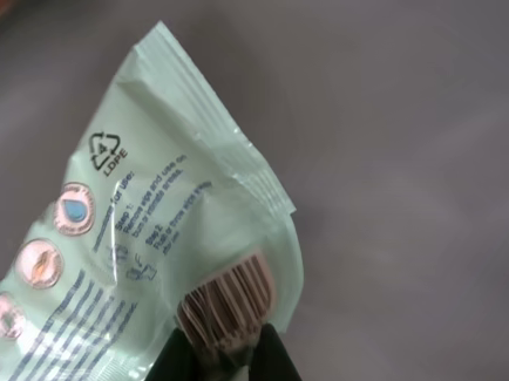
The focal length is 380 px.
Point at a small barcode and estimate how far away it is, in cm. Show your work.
Pixel: (225, 308)
Endpoints: (187, 335), (272, 283)
Span in the image = √((272 − 187)² + (335 − 283)²) = 100 px
Physical span ≈ 2.3 cm
Depth = focal length × physical span ÷ span in the image = 380 × 2.3 ÷ 100 = 8.7 cm
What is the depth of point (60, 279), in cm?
9.3
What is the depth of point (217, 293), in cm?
8.9
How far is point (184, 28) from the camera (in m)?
0.109
